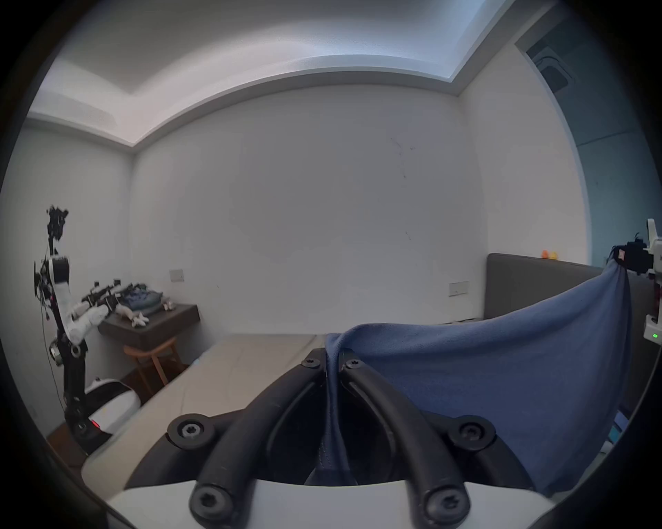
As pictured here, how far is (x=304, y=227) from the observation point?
1212mm

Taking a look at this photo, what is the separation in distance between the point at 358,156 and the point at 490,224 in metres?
1.075

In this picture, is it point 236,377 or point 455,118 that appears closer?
point 236,377

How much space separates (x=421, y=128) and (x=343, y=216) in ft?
2.932

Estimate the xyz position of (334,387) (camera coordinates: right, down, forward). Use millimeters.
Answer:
(1, 65, 90)

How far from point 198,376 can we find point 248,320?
0.578 meters

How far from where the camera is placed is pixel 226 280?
128.0 centimetres

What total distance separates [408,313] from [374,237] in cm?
57.0

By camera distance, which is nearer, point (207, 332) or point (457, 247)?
point (457, 247)

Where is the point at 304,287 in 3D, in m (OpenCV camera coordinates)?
(-0.174, 0.141, 1.259)

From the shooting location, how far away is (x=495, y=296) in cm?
104.3

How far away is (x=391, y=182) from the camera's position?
115.5 cm

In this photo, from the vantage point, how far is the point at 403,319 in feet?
4.126

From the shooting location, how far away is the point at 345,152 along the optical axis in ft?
3.751

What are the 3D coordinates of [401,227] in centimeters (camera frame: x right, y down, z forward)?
(44.6, -24.2, 118.7)

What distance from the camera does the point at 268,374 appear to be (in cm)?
86.9

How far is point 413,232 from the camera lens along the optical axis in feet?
3.893

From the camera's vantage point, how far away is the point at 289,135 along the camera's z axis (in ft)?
3.733

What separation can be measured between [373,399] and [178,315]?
1573 millimetres

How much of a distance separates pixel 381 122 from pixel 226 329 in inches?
75.07
